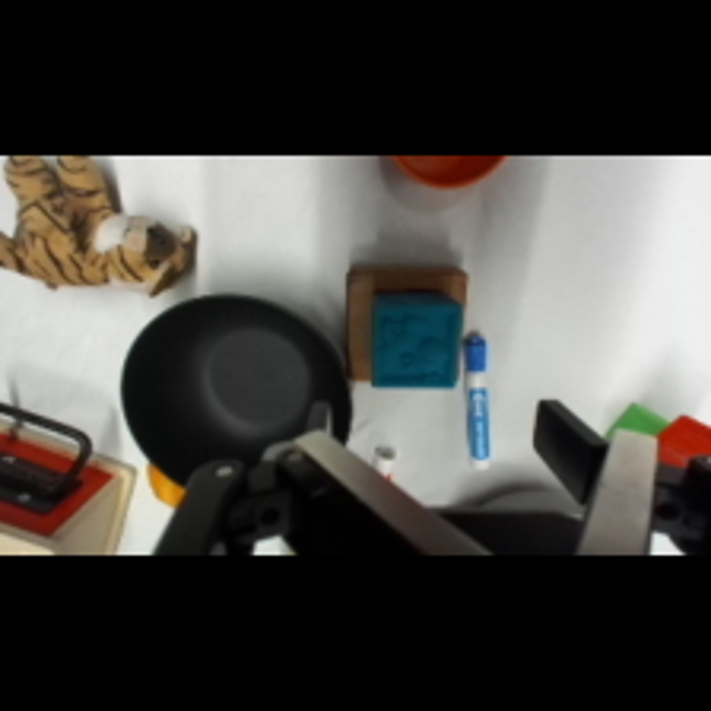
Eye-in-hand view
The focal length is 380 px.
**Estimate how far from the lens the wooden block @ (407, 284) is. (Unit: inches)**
11.1 inches

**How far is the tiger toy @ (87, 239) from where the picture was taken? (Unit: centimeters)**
27.8 centimeters

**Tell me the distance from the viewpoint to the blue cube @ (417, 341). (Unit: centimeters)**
24.6 centimeters

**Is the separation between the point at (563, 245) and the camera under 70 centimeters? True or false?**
true

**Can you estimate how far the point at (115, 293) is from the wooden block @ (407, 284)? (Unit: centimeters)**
24.9 centimeters

